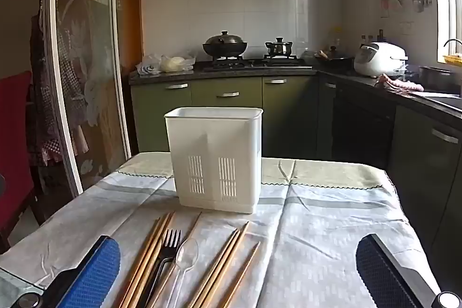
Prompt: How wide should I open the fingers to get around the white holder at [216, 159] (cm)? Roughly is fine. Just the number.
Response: 14

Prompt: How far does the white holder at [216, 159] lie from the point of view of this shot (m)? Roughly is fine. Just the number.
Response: 0.43

